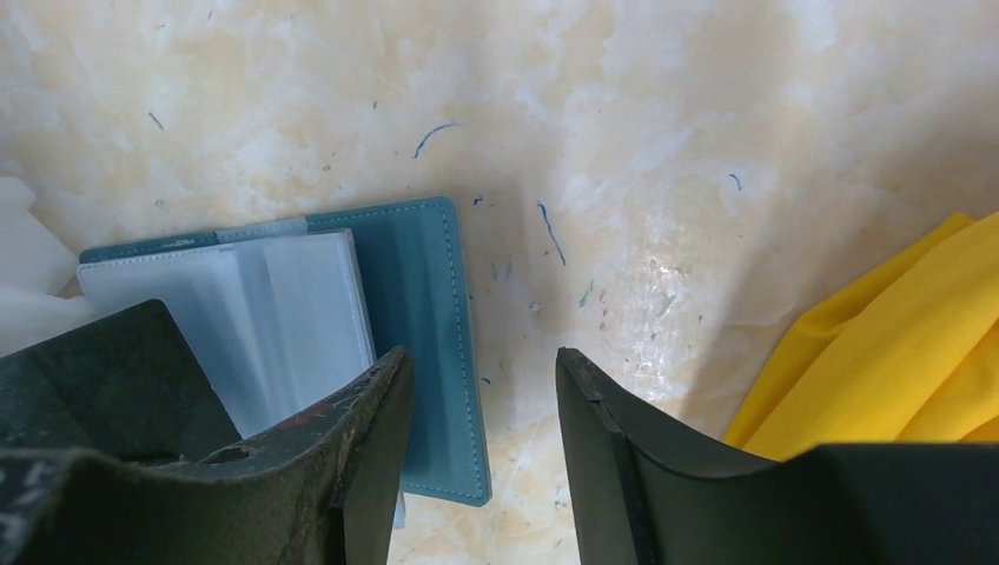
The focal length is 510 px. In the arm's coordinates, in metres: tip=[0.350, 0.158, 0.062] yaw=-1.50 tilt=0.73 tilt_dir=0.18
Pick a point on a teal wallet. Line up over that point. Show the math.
Teal wallet: pixel (407, 240)
Going straight down, the gripper lands at: (499, 322)
Gap right in the image ≈ -0.026 m
Gap up in the image ≈ 0.033 m
Image right, in the arm's axes = (cos(yaw), sin(yaw)) = (cos(-1.50), sin(-1.50)) = (0.071, -0.997)
Image up, in the arm's axes = (-sin(yaw), cos(yaw)) = (0.997, 0.071)
Move = gap right * image right + gap up * image up = -0.026 * (0.071, -0.997) + 0.033 * (0.997, 0.071) = (0.031, 0.028) m
Target = tip + move = (0.350, 0.158) + (0.031, 0.028) = (0.381, 0.186) m
Length of the move = sqrt(0.031^2 + 0.028^2) = 0.042 m
Lined up to begin with (within 0.02 m)? 0.042 >= 0.02, so no
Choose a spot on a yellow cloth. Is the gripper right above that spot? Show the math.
Yellow cloth: pixel (879, 373)
Going straight down, the gripper lands at: (499, 322)
Gap right in the image ≈ 0.103 m
Gap up in the image ≈ 0.002 m
Image right, in the arm's axes = (cos(yaw), sin(yaw)) = (cos(-1.50), sin(-1.50)) = (0.071, -0.997)
Image up, in the arm's axes = (-sin(yaw), cos(yaw)) = (0.997, 0.071)
Move = gap right * image right + gap up * image up = 0.103 * (0.071, -0.997) + 0.002 * (0.997, 0.071) = (0.009, -0.103) m
Target = tip + move = (0.350, 0.158) + (0.009, -0.103) = (0.359, 0.055) m
Length of the move = sqrt(0.009^2 + (-0.103)^2) = 0.103 m
Lined up (within 0.02 m)? 0.103 >= 0.02, so no
